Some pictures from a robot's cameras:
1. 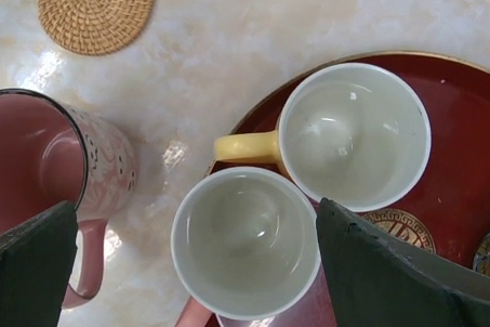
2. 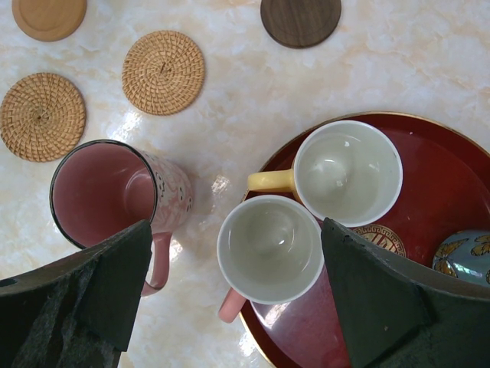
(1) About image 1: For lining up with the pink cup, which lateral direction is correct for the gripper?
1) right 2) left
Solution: 2
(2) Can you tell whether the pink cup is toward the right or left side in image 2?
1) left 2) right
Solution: 1
